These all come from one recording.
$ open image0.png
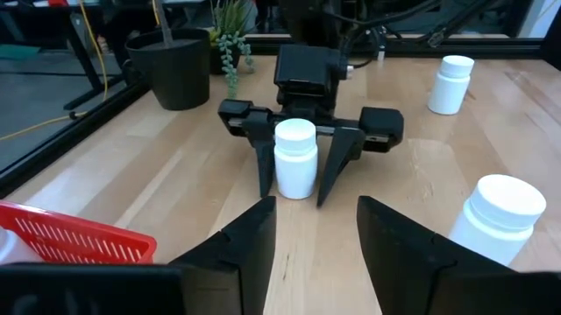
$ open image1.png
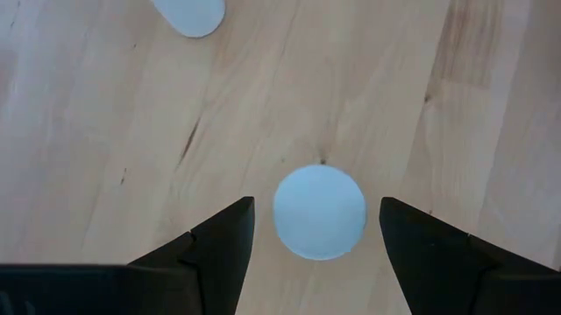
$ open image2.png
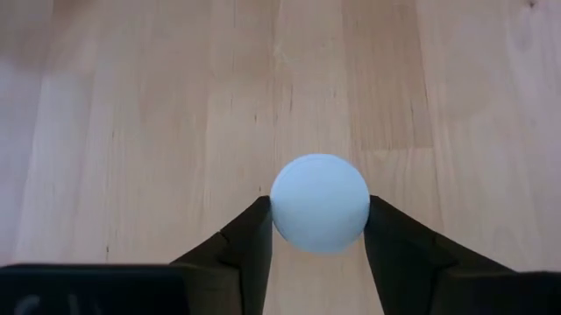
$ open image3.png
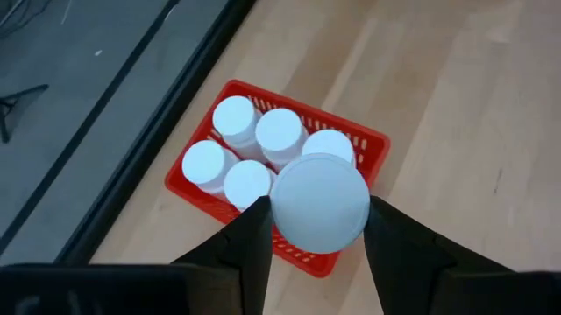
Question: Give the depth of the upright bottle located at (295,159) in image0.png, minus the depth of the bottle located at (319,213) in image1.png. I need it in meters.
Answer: 0.14

